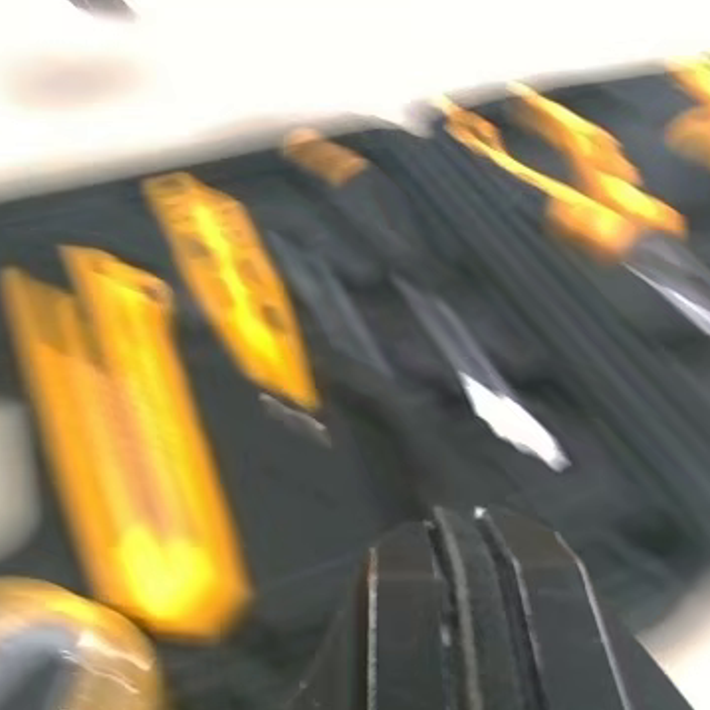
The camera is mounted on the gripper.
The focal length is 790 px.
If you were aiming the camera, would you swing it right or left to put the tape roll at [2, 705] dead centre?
left

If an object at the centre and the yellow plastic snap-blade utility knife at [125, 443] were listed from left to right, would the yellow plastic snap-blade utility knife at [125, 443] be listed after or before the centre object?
before

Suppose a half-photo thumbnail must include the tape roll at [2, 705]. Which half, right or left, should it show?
left

